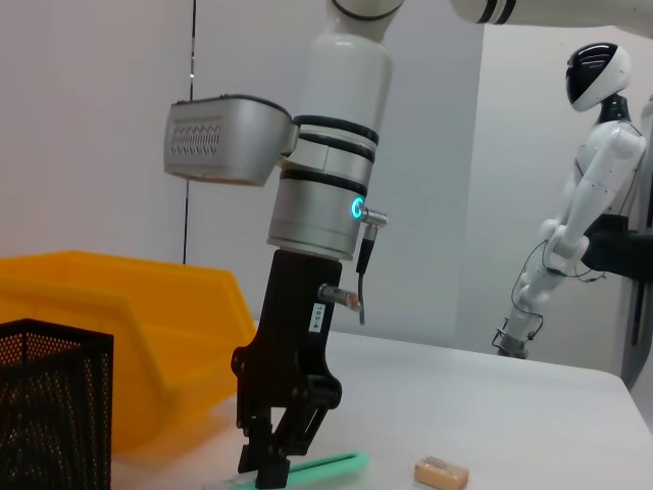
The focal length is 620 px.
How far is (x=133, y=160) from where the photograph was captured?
77.3cm

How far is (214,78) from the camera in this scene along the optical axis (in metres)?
0.863

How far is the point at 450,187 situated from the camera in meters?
0.813

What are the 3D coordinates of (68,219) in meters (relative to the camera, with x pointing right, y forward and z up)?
(-0.272, 0.680, 0.030)

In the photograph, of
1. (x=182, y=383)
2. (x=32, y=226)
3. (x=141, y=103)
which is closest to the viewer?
(x=182, y=383)

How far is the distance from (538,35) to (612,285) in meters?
0.977

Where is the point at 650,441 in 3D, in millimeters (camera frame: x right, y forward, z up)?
(287, 544, -169)

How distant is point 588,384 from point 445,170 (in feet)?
1.010

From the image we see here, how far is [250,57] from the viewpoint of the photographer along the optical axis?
2.785ft

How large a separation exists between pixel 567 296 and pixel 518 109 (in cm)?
73.8

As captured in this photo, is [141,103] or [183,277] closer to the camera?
[183,277]

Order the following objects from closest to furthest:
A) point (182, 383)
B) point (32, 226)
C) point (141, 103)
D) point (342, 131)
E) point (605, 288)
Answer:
point (342, 131) < point (182, 383) < point (32, 226) < point (141, 103) < point (605, 288)

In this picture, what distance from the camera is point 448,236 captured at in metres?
0.821

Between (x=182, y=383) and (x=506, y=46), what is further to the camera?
(x=506, y=46)

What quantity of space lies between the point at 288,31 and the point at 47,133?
1.151 feet

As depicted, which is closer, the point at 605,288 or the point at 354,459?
the point at 354,459

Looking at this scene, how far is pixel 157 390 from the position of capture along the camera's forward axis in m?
0.416

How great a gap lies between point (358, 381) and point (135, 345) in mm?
292

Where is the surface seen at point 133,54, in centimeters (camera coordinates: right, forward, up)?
(-22.3, 74.9, 23.1)

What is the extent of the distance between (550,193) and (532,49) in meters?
0.547

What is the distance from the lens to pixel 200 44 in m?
0.861

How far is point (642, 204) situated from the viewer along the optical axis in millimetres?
2081

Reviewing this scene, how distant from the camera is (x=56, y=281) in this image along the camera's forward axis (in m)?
0.582
